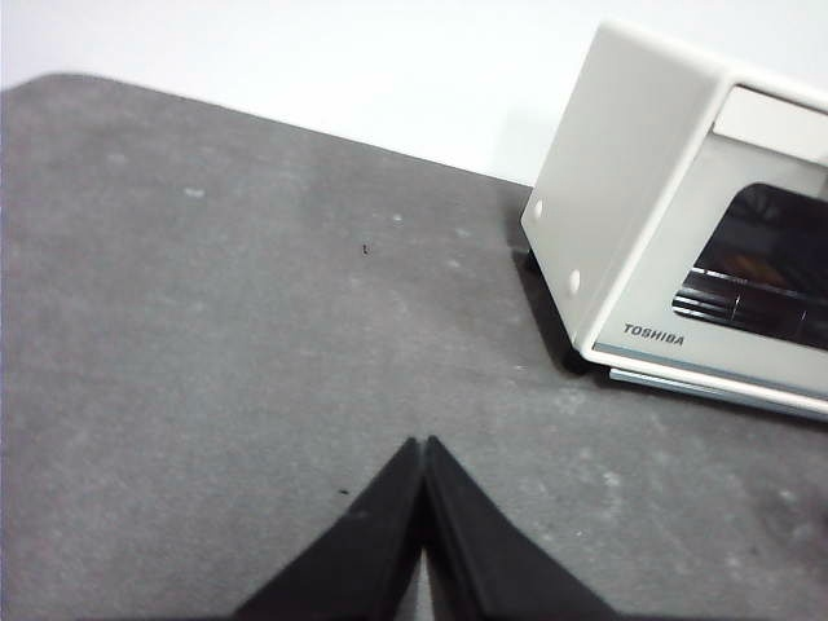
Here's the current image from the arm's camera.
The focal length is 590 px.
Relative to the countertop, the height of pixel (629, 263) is 10 cm.
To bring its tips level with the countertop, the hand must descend 13 cm.
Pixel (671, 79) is 19 cm above the countertop.
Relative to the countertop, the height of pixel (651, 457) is 0 cm.
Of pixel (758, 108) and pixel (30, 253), pixel (758, 108) is higher.
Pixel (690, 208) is 14 cm above the countertop.
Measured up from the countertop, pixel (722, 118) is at 19 cm.
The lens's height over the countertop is 22 cm.
